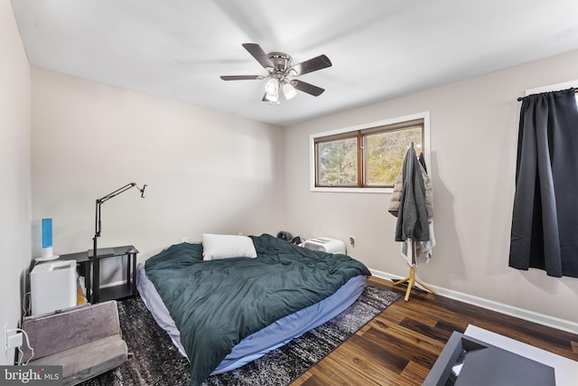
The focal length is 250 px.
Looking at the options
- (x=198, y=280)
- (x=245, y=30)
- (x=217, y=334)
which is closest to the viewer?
(x=217, y=334)

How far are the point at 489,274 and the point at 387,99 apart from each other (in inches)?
92.8

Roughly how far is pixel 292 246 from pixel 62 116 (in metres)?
3.03

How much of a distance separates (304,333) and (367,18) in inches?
98.8

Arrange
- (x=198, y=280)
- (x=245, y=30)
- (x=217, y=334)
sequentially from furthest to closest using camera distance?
(x=198, y=280) → (x=245, y=30) → (x=217, y=334)

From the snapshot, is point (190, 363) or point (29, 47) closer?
point (190, 363)

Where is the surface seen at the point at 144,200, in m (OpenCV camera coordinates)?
(-1.83, 0.09, 3.15)

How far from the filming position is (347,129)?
3836 mm

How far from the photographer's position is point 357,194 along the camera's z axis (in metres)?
3.73

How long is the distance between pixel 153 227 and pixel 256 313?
2098mm

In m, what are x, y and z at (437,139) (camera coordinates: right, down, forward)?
(1.76, -0.63, 2.95)

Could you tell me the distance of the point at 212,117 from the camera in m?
3.79

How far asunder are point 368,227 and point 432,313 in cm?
133

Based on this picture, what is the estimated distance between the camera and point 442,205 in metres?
2.91

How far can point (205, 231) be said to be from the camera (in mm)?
3725

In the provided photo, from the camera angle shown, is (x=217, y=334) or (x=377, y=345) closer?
(x=217, y=334)

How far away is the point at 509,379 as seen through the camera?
0.49 m

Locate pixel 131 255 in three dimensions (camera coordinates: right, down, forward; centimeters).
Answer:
(-184, 73, 291)

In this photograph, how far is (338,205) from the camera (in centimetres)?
398

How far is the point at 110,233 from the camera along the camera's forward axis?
2885 mm

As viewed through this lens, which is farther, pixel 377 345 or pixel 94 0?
pixel 377 345

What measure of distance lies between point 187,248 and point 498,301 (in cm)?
353

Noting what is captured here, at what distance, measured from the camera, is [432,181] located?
2980mm
